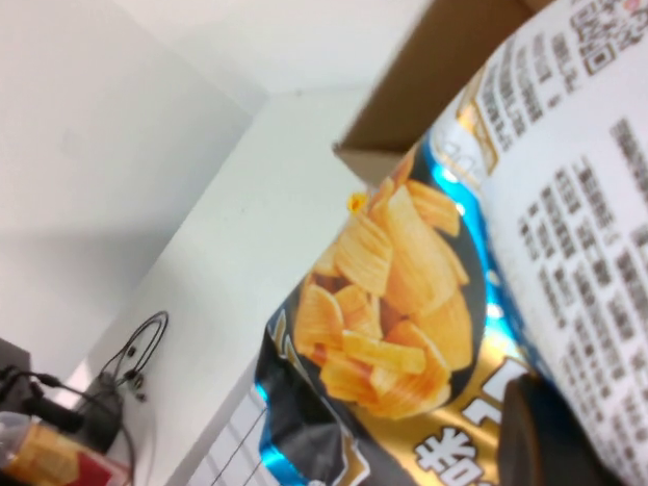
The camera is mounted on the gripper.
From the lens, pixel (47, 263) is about 54 inches away.
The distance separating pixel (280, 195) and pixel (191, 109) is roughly 22 inches.
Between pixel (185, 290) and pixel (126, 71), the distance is 22 inches.
